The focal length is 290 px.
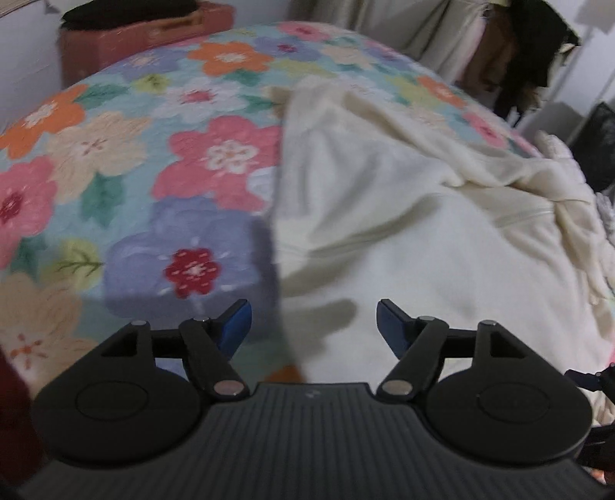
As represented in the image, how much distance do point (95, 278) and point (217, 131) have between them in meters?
0.222

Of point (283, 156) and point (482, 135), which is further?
point (482, 135)

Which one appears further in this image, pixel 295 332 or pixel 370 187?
pixel 370 187

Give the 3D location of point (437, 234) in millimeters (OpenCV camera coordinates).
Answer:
(126, -7, 265)

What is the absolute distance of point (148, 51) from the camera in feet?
1.336

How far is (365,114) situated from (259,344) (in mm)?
312

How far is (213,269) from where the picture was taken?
0.229 m

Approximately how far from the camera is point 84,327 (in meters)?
0.166

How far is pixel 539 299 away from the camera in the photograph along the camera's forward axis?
11.14 inches

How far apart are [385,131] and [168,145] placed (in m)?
0.275

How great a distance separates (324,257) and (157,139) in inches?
9.54

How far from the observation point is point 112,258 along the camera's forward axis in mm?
204

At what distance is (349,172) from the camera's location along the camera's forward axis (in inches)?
11.85

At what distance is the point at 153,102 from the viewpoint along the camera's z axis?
12.82 inches

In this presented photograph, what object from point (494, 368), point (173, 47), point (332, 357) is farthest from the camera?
point (173, 47)

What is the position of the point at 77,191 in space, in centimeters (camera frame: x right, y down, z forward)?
(-24.5, -5.3, 22.4)

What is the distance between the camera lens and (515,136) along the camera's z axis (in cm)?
72.0

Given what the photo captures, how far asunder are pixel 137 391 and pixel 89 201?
26.0 centimetres

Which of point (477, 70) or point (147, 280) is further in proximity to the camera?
point (477, 70)

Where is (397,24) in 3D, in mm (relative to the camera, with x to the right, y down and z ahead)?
(476, -1197, 1189)

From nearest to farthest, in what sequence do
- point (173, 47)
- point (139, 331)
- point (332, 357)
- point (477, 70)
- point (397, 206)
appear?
point (139, 331) → point (332, 357) → point (397, 206) → point (173, 47) → point (477, 70)

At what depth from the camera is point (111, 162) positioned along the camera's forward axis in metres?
0.255

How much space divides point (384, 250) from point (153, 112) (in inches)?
13.23
